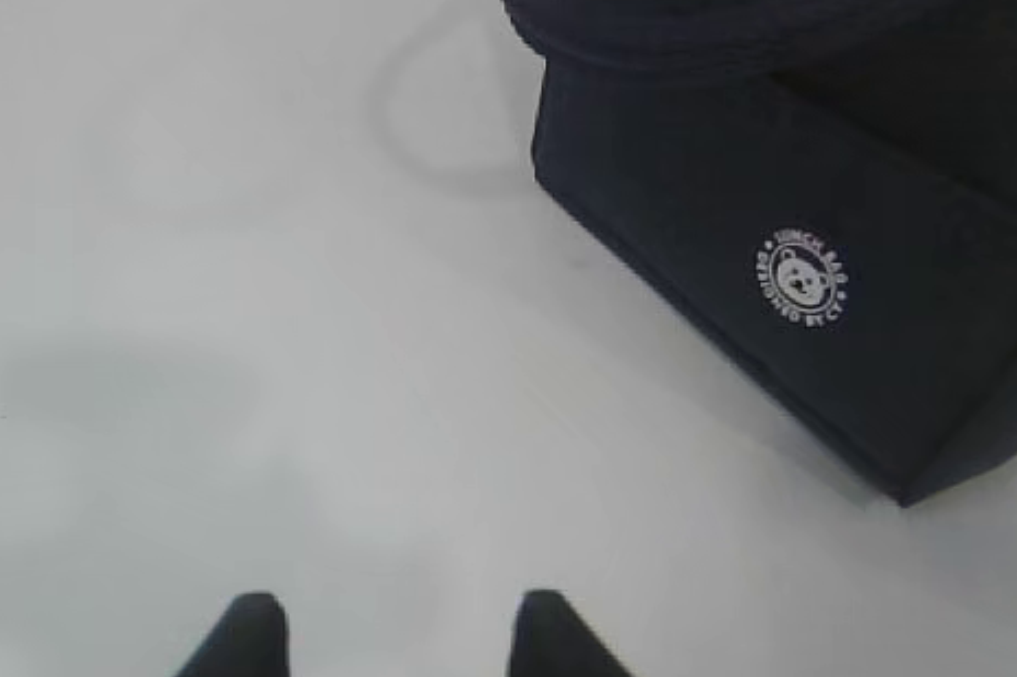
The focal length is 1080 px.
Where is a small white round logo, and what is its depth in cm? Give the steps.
Location: (801, 272)
Edge pixels: (766, 242), (840, 316)
Size in the image = sqrt((840 - 766)**2 + (316 - 242)**2) = 105 px
Actual size ~ 3.4 cm
Depth = focal length * actual size / size in the image = 1080 * 3.4 / 105 = 35.0 cm
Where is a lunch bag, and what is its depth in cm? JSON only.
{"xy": [809, 93], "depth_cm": 31.5}
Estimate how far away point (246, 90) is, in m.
0.530
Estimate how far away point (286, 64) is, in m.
0.538
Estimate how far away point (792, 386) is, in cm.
38.4
